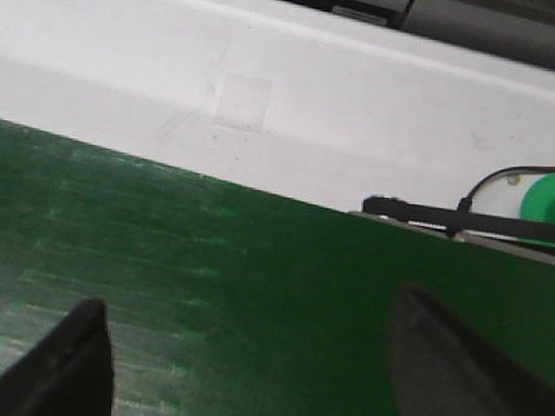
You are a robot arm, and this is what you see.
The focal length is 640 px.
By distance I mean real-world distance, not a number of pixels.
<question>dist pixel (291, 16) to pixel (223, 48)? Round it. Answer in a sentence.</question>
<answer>The actual distance between pixel (291, 16) and pixel (223, 48) is close to 0.06 m.</answer>
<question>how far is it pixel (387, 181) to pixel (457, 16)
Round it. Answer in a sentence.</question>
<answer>The Euclidean distance from pixel (387, 181) to pixel (457, 16) measures 0.13 m.</answer>
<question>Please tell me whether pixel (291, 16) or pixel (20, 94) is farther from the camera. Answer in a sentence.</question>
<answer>Given pixel (291, 16) and pixel (20, 94), the farther one from the lens is pixel (291, 16).</answer>
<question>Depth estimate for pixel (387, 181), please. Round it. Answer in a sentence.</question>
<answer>From the look of it, pixel (387, 181) is 0.38 m from the camera.</answer>
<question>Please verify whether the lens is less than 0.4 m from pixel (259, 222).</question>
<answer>yes</answer>
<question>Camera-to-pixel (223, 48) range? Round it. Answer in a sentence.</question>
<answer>The photo places pixel (223, 48) at a depth of 0.40 m.</answer>
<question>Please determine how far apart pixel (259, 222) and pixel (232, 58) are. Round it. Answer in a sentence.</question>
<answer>As the crow flies, pixel (259, 222) to pixel (232, 58) is 0.16 m.</answer>
